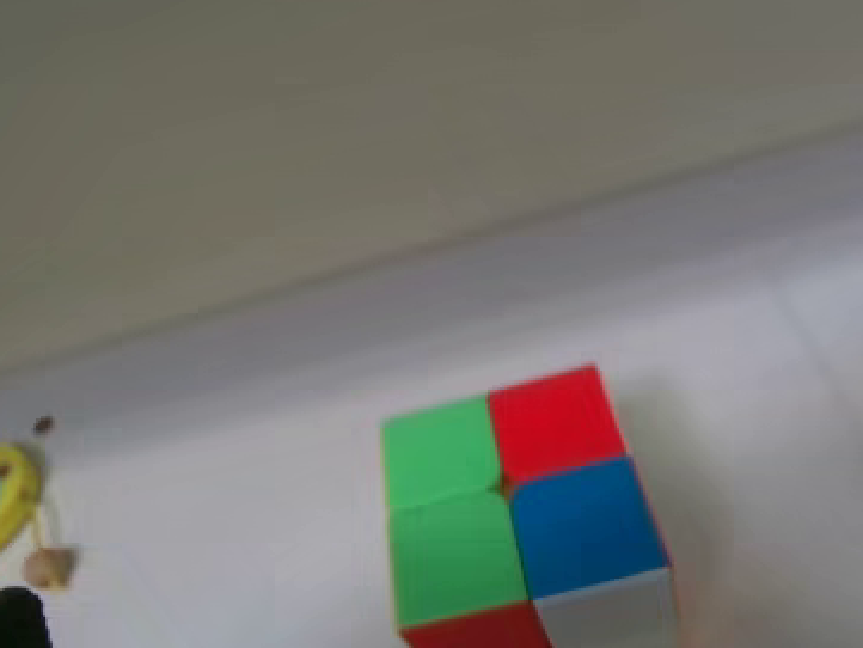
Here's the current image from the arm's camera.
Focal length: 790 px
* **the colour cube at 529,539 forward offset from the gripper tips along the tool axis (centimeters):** 4.9
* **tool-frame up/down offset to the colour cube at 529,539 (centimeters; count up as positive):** -3.0
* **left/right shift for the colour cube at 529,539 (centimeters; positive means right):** +2.0
